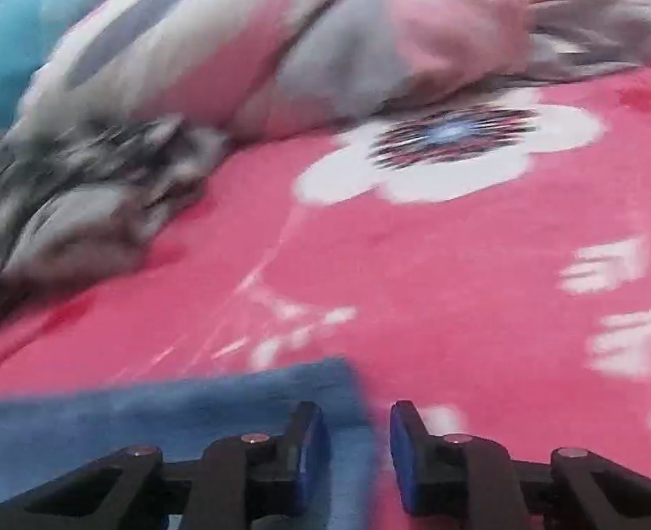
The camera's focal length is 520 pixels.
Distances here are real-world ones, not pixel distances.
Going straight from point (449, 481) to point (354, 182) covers 11.5 inches.
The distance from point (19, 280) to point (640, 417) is 15.1 inches.
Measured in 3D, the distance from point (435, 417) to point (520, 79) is 15.7 inches.
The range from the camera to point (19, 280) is 13.4 inches.
